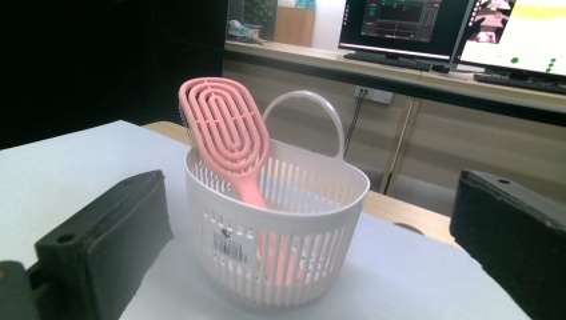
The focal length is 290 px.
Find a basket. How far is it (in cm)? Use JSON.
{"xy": [313, 187], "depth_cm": 28.9}
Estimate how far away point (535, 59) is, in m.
1.285
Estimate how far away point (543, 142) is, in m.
1.124
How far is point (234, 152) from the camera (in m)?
0.273
